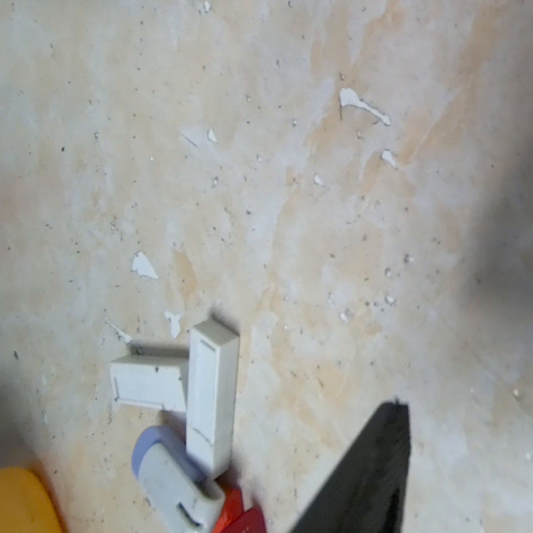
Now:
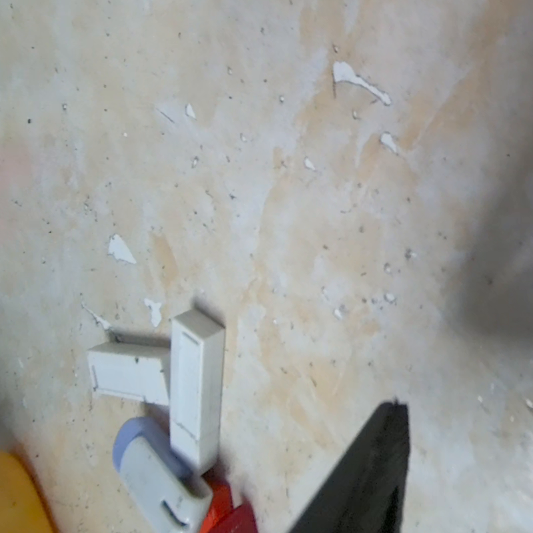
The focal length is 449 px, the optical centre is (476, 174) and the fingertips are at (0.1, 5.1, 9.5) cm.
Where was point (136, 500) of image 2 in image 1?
[154, 504]
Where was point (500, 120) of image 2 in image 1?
[485, 136]
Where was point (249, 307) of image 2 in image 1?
[262, 315]
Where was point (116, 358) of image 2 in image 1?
[138, 368]
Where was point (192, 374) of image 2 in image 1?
[209, 380]
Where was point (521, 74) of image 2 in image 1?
[502, 95]
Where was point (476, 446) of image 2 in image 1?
[468, 436]
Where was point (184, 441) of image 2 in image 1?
[199, 446]
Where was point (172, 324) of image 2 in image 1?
[190, 333]
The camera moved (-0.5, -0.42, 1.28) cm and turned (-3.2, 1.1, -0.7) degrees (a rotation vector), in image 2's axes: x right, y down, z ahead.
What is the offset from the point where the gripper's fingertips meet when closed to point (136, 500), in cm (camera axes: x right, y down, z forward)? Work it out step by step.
Same point in image 1: (154, 504)
Lens distortion: small
Without the rotation = (154, 504) rotated by (3.2, -1.1, 0.7) degrees = (150, 467)
Disparity in y = 467 − 500 = -33 px
Pixels from centre = 467 − 174 = 293 px
Depth = (focal length × move down − pixels from centre × move ahead) ÷ disparity = (449 × (-0.42) − 293 × 1.28) ÷ (-33) = (-188.58 − 375.04) ÷ (-33) = -563.62 ÷ (-33) = 17.1 cm
Right of the camera ≈ -13.0 cm
Down from the camera ≈ 11.6 cm
From the fingertips = (right, down, depth) − fingertips = (-13.0, 11.6, 17.1) − (0.1, 5.1, 9.5) = (-13.1, 6.5, 7.6) cm
Between the fingers? no
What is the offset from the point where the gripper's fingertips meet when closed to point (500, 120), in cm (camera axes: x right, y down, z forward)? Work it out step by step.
Same point in image 1: (485, 136)
Lens distortion: small
Without the rotation = (485, 136) rotated by (3.2, -1.1, 0.7) degrees = (477, 111)
Disparity in x = 477 − 500 = -23 px
Pixels from centre = 477 − 476 = 1 px
Depth = (focal length × move right − pixels from centre × move ahead) ÷ disparity = (449 × (-0.5) − 1 × 1.28) ÷ (-23) = (-224.5 − 1.28) ÷ (-23) = -225.78 ÷ (-23) = 9.8 cm
Right of the camera = (x − centre x) × depth ÷ focal length = (500 − 476) × 9.8 ÷ 449 = 0.5 cm
Down from the camera = (y − centre y) × depth ÷ focal length = (120 − 174) × 9.8 ÷ 449 = -1.2 cm
From the fingertips = (right, down, depth) − fingertips = (0.5, -1.2, 9.8) − (0.1, 5.1, 9.5) = (0.4, -6.3, 0.3) cm
Between the fingers? no
